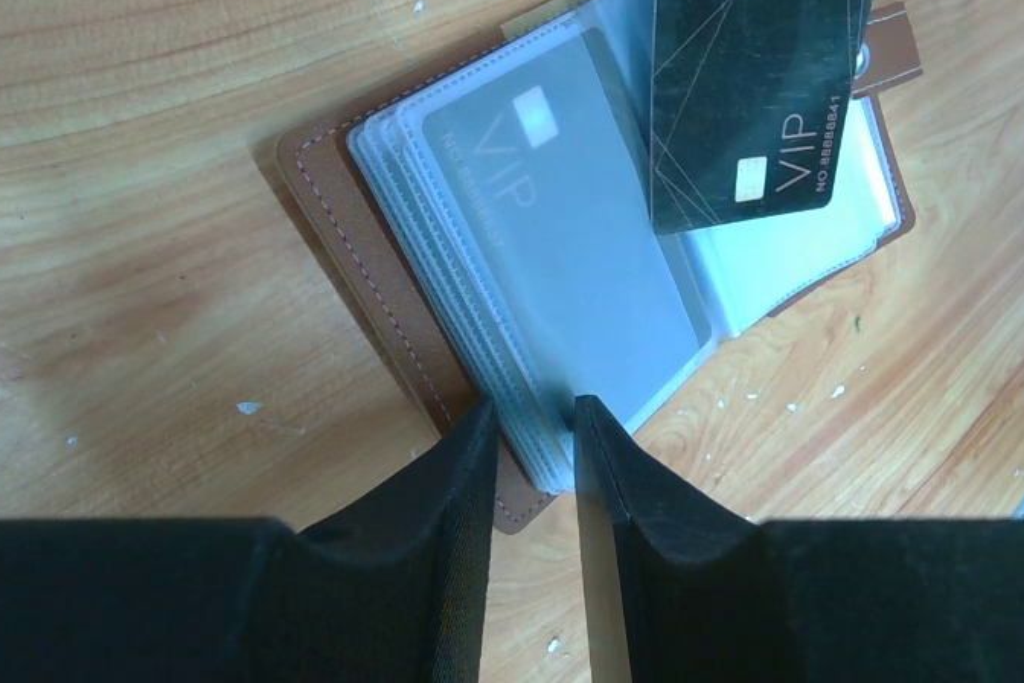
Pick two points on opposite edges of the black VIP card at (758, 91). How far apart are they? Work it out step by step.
Real size ≈ 4.6 cm
Opposite edges: (653, 89), (850, 93)
Size in pixels = √((850 - 653)² + (93 - 89)²) = 197 px
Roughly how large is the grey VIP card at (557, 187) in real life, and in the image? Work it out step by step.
Real size ≈ 8.4 cm
Opposite edges: (505, 70), (650, 396)
Size in pixels = √((650 - 505)² + (396 - 70)²) = 357 px
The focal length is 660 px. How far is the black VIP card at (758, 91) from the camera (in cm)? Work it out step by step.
Distance = focal length × real size / size in pixels = 660 × 4.6 / 197 = 15.4 cm
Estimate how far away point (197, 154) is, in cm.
11.8
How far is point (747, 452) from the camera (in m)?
0.21
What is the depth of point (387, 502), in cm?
8.4
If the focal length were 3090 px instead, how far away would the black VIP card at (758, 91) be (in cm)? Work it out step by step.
Distance = focal length × real size / size in pixels = 3090 × 4.6 / 197 = 72.2 cm
